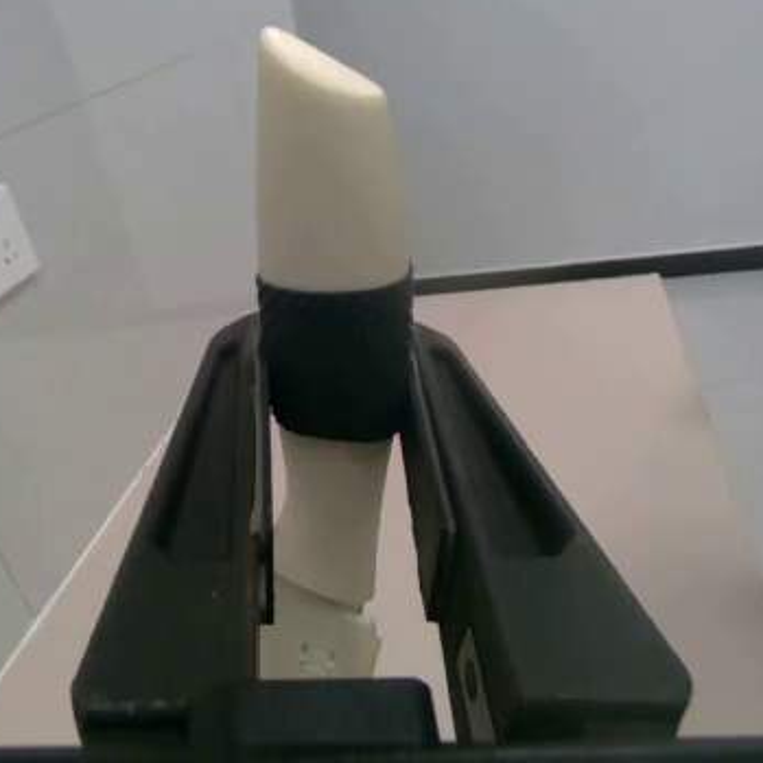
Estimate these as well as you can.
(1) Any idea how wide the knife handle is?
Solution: 0.022 m
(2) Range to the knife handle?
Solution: 0.095 m
